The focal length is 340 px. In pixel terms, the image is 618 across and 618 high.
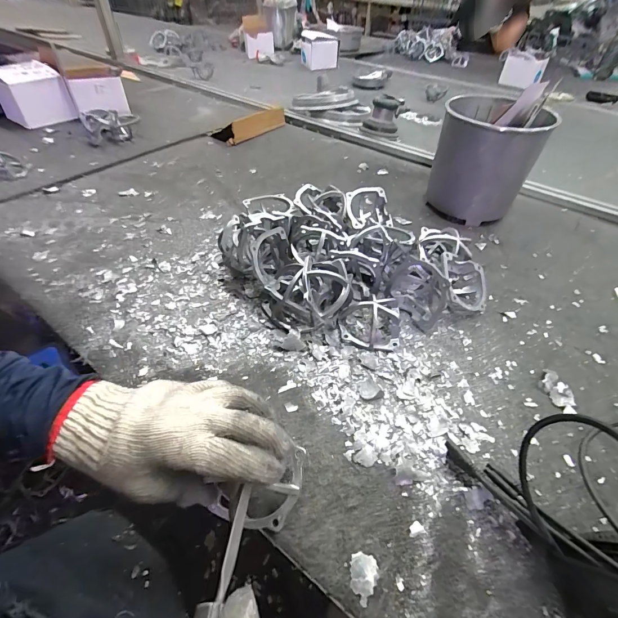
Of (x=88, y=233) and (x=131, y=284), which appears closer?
(x=131, y=284)

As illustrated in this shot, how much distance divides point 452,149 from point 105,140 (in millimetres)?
826

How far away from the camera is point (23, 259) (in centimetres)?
53.2

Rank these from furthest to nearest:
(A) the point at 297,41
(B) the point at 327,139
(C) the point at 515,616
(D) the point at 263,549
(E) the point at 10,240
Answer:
(A) the point at 297,41, (B) the point at 327,139, (E) the point at 10,240, (D) the point at 263,549, (C) the point at 515,616

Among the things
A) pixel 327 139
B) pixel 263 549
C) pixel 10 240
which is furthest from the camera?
pixel 327 139

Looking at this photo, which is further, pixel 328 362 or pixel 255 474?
pixel 328 362

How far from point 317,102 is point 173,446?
109.2cm

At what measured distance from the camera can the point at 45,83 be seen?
0.861 meters

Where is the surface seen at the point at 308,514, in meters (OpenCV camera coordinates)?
(-0.001, 0.182, 0.299)

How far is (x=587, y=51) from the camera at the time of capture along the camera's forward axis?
1.918 m

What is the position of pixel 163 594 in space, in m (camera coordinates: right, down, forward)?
(-0.152, 0.298, 0.352)

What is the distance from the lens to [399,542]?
0.940ft

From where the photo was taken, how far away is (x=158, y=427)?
259 mm

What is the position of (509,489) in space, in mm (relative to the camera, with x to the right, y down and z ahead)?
(178, 160, 299)

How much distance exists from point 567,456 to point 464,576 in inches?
6.71

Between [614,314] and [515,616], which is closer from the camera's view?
[515,616]

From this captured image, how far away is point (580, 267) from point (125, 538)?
0.769 metres

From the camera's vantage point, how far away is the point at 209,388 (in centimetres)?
31.3

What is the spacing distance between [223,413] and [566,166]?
104.8cm

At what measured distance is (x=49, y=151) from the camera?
32.34 inches

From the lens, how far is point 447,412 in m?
0.375

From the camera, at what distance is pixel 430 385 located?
39.8cm

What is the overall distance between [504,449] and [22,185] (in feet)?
3.094
